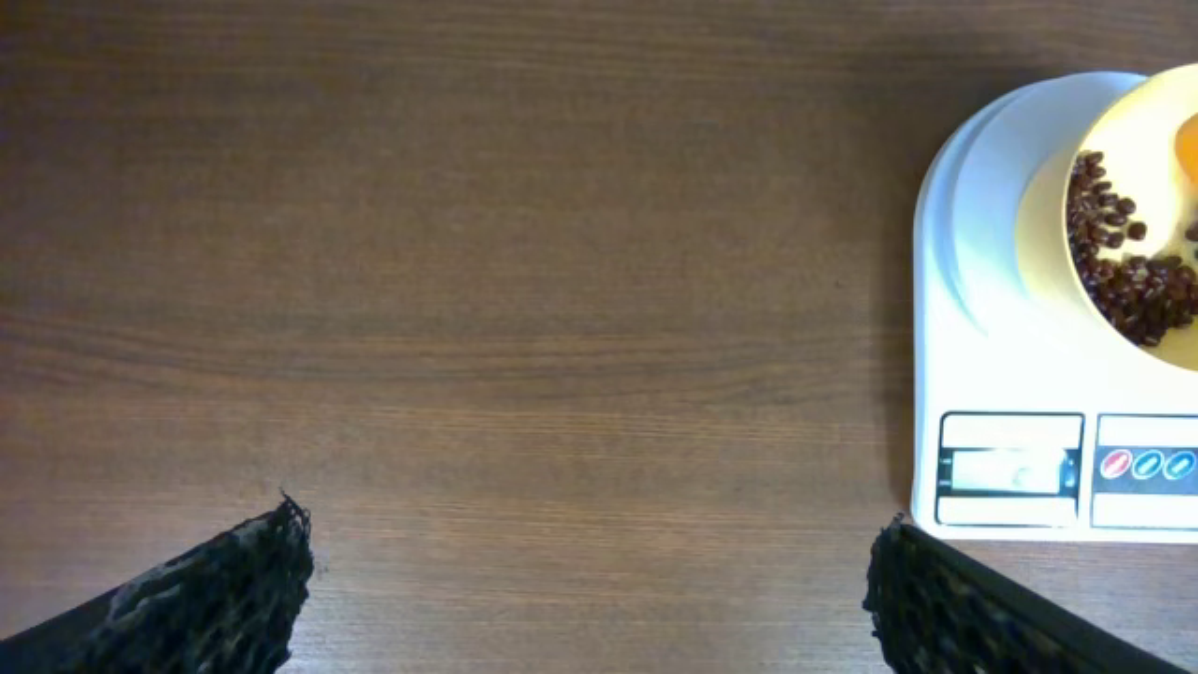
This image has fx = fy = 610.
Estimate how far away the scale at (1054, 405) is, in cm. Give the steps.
Real size ≈ 21.7 cm
Edges: (1054, 79), (1054, 540)
Size in pixels = 540 - 79 = 461 px
Distance from the camera = focal length × real size / size in pixels = 610 × 21.7 / 461 = 28.7 cm
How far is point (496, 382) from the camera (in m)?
0.310
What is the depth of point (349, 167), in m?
0.318
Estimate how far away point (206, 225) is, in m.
0.316
